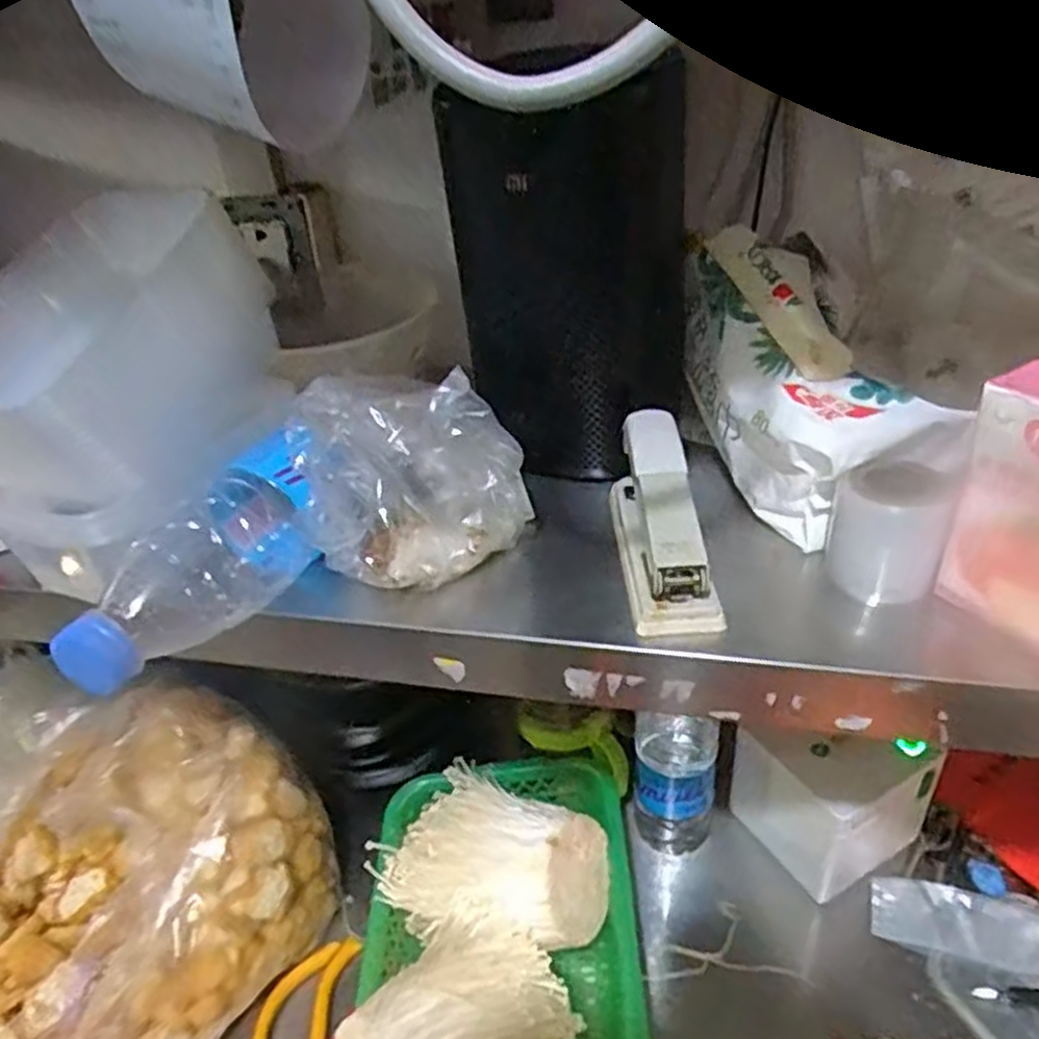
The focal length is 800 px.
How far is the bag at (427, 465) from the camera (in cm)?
38.5
